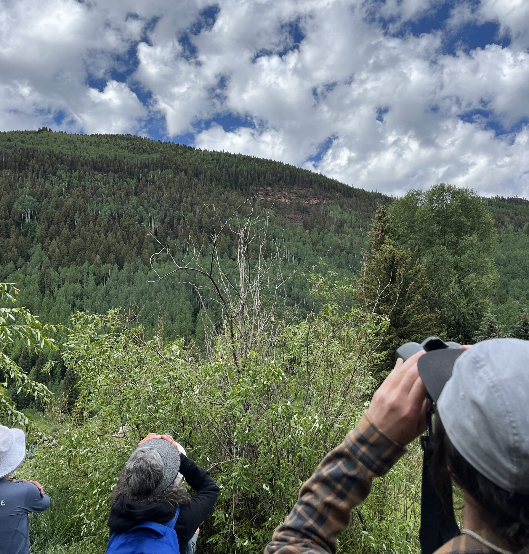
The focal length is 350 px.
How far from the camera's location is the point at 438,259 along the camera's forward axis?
22.9 metres

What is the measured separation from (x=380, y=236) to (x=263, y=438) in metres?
17.4

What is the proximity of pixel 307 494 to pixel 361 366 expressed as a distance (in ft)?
12.9

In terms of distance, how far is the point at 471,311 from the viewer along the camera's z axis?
21375 millimetres

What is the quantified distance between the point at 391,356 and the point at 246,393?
44.5 feet

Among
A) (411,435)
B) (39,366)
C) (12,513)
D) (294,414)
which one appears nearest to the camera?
(411,435)

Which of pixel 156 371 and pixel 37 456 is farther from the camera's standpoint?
pixel 37 456

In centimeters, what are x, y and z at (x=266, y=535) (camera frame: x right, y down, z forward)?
(2, 251, 343)

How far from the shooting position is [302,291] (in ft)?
20.1

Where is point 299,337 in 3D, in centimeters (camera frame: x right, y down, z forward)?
(41, 71, 414)

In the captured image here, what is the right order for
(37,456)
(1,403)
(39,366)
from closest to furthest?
(1,403), (37,456), (39,366)

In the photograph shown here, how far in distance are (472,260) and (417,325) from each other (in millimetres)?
8939

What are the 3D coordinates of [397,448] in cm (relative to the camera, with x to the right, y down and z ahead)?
(29, 37, 76)

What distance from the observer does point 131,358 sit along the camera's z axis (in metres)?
3.97

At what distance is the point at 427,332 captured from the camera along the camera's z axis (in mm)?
16734

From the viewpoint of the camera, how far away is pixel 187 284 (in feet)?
16.0

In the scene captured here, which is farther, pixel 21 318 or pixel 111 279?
pixel 111 279

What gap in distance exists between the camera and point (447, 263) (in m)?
22.5

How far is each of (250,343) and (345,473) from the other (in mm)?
3508

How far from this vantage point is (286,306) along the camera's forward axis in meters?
5.15

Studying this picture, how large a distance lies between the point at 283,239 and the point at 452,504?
17.0 feet

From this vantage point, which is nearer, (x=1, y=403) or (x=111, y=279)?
(x=1, y=403)

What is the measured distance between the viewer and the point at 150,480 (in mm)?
1872
